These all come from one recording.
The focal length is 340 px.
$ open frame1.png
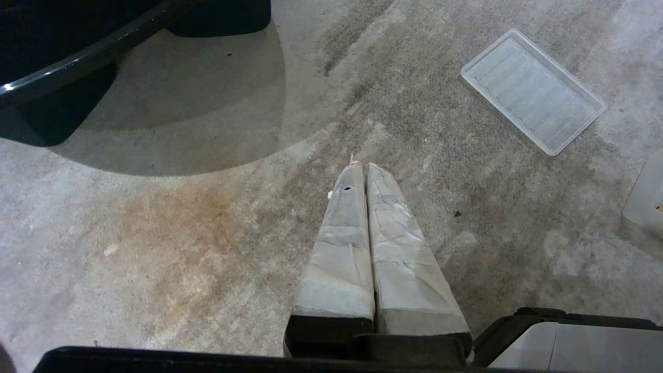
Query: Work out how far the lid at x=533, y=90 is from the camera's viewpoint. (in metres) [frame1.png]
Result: 0.729 m.
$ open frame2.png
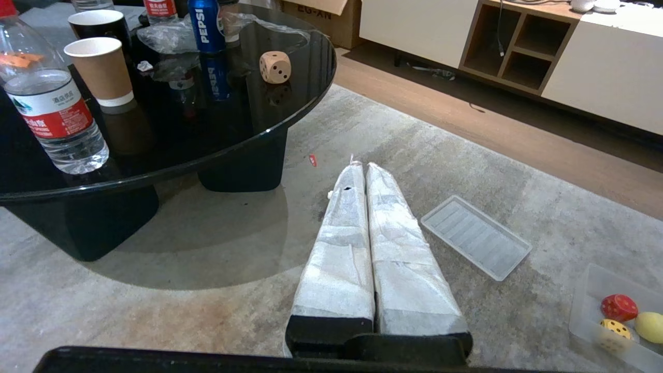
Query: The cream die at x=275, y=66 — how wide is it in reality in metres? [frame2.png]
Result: 0.062 m.
